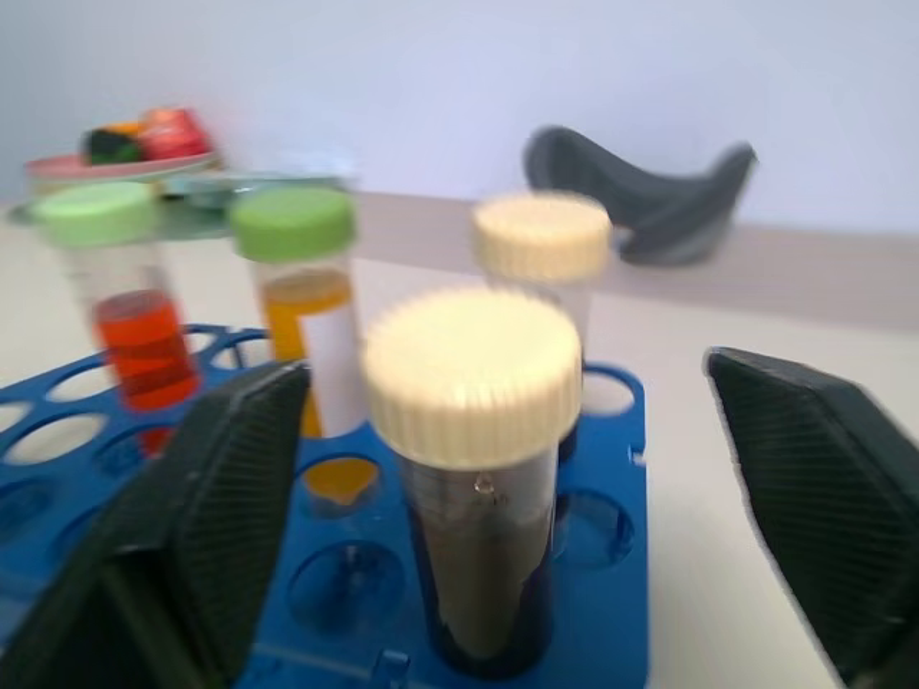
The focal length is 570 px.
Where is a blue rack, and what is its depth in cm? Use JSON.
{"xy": [342, 617], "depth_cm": 13.2}
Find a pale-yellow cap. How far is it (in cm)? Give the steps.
Location: (470, 366)
Opposite edges: (369, 389), (580, 367)
Apparent size = √((580 - 369)² + (389 - 367)²) = 212 px
Real size ≈ 3.4 cm
Depth = focal length × real size / apparent size = 570 × 3.4 / 212 = 9.1 cm
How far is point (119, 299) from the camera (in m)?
0.18
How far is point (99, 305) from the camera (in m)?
0.18
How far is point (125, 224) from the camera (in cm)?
17.7
